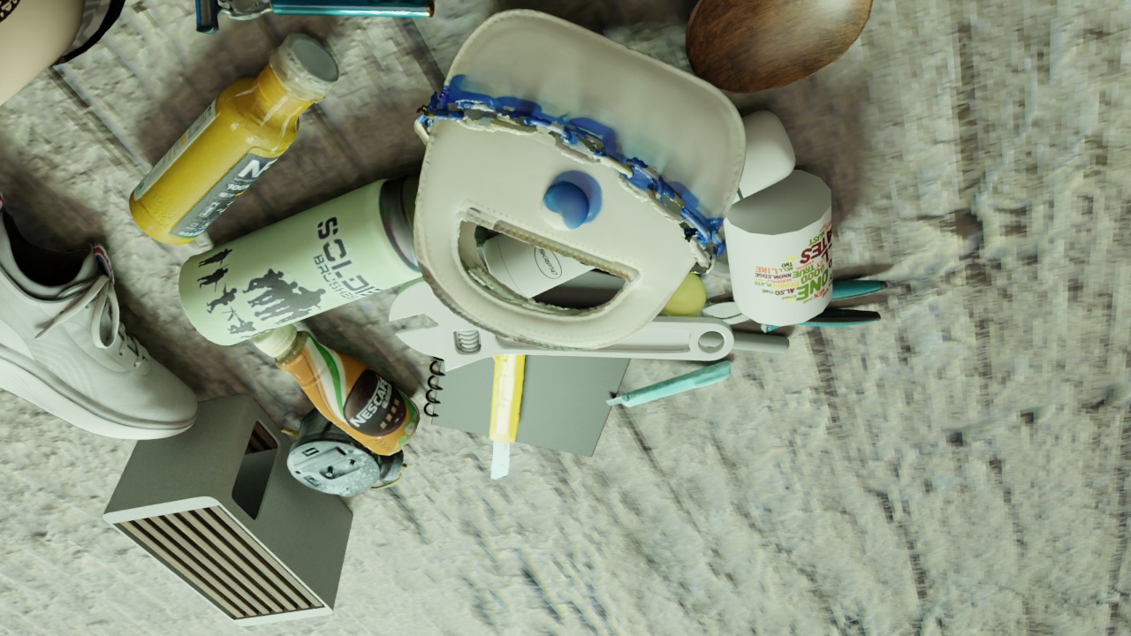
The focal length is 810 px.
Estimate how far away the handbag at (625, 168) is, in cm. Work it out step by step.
Opposite edges: (556, 17), (556, 349)
True span across the line of sight ≈ 20.5 cm
Span in pixels = 349 - 17 = 332 px
Distance from the camera = focal length · true span / span in pixels = 810 · 20.5 / 332 = 50.0 cm
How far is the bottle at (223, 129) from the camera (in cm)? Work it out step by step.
Opposite edges: (322, 45), (147, 236)
True span across the line of sight ≈ 17.5 cm
Span in pixels = √((322 - 147)² + (236 - 45)²) = 259 px
Distance from the camera = focal length · true span / span in pixels = 810 · 17.5 / 259 = 54.7 cm
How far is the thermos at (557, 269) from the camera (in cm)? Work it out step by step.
Opposite edges: (494, 278), (788, 137)
True span across the line of sight ≈ 23.1 cm
Span in pixels = √((788 - 494)² + (278 - 137)²) = 326 px
Distance from the camera = focal length · true span / span in pixels = 810 · 23.1 / 326 = 57.4 cm
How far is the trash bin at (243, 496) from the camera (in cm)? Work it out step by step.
Opposite edges: (137, 442), (336, 598)
True span across the line of sight ≈ 25.6 cm
Span in pixels = √((336 - 137)² + (598 - 442)²) = 253 px
Distance from the camera = focal length · true span / span in pixels = 810 · 25.6 / 253 = 82.0 cm
